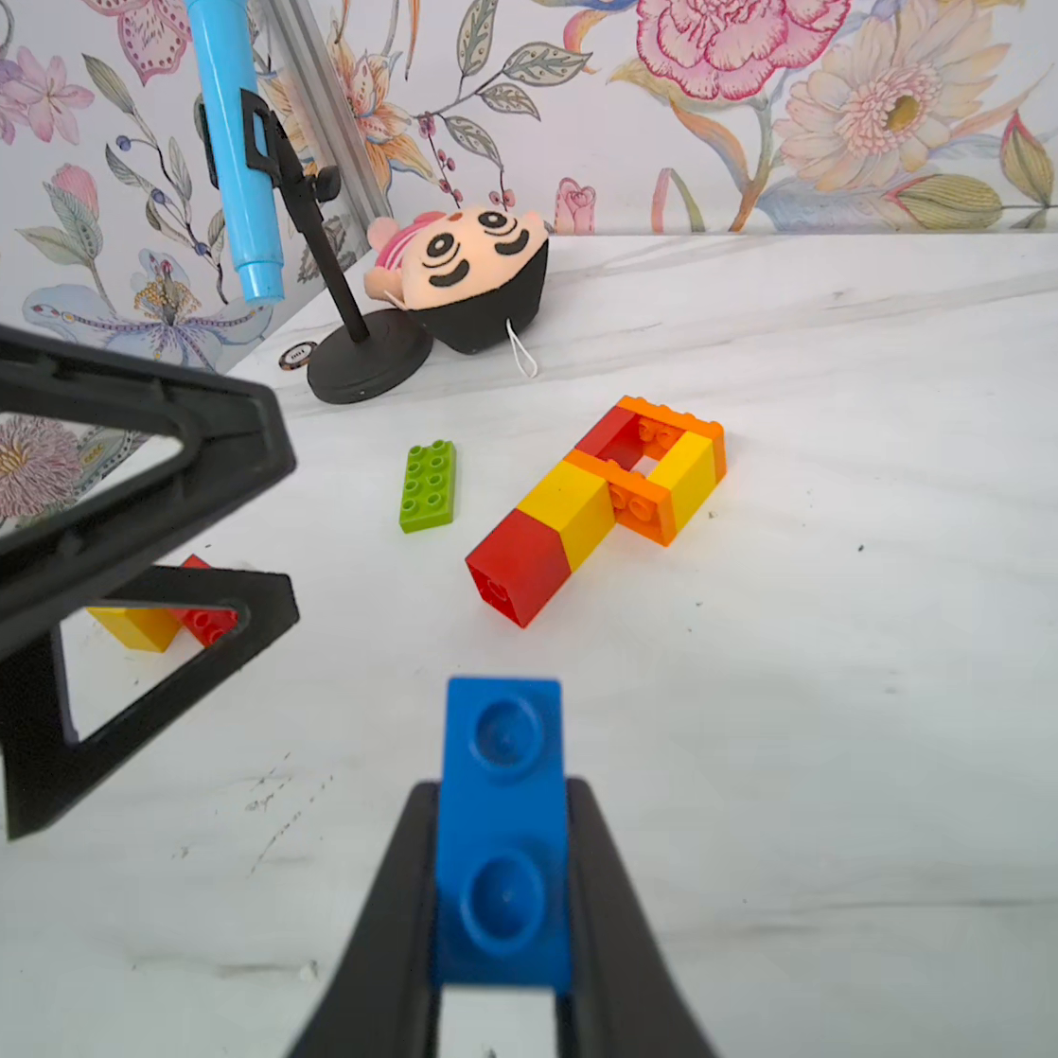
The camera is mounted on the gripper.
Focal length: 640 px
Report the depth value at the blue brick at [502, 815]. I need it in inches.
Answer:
3.1
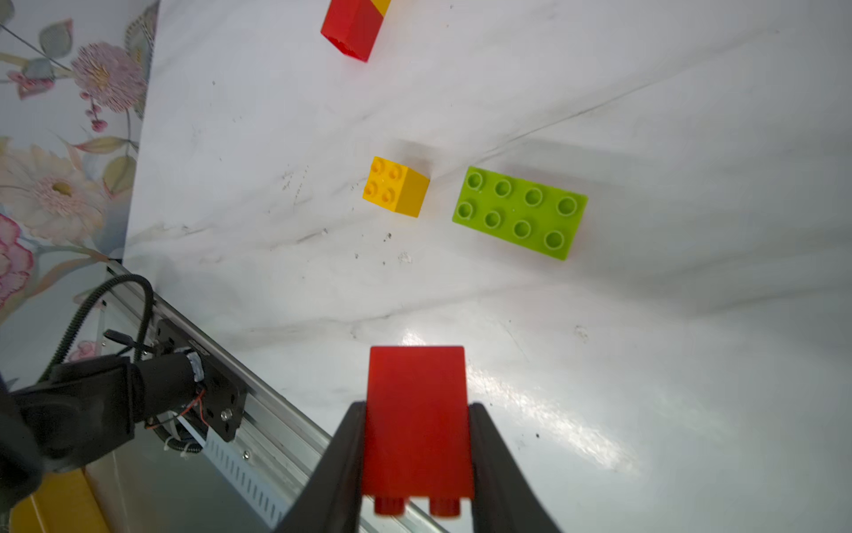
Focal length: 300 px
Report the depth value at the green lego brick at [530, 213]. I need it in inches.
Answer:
6.1
